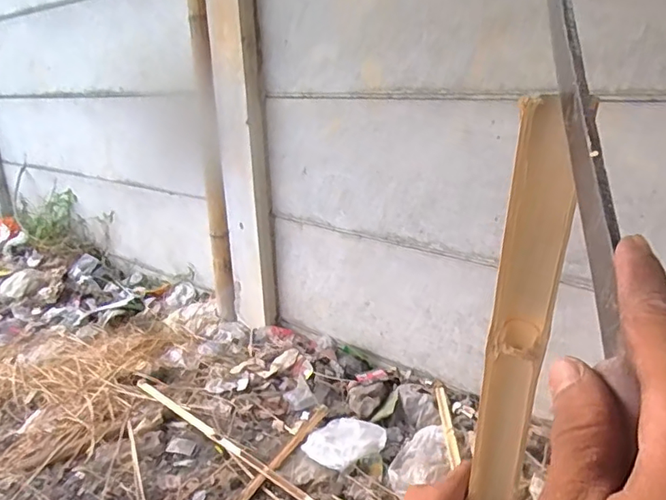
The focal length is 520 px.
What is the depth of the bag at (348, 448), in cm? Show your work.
Edge pixels: (310, 459), (379, 425)
True size ≈ 19.7 cm
Size in pixels = √((379 - 310)² + (459 - 425)²) = 77 px
Depth = focal length × true size / size in pixels = 520 × 19.7 / 77 = 133.0 cm
